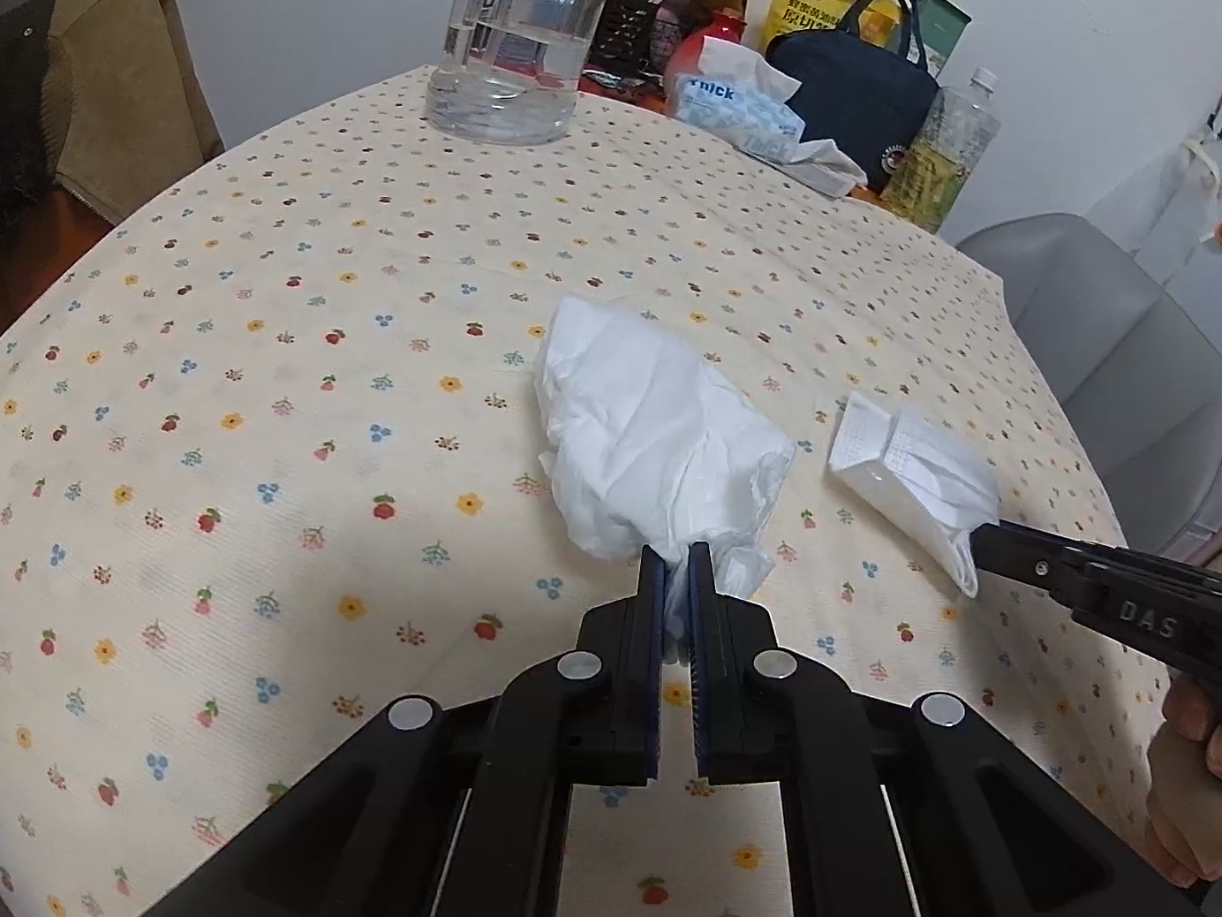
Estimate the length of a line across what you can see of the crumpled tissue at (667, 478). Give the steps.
Real size ≈ 8.4 cm
Edges: (537, 358), (769, 572)
Size in pixels = √((769 - 537)² + (572 - 358)²) = 316 px
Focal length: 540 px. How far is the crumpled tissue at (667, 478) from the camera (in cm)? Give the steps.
Depth = focal length · real size / size in pixels = 540 · 8.4 / 316 = 14.4 cm
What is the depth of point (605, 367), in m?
0.144
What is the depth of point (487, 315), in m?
0.212
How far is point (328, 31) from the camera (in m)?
0.738
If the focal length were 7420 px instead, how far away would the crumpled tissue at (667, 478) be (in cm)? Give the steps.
Depth = focal length · real size / size in pixels = 7420 · 8.4 / 316 = 197.2 cm
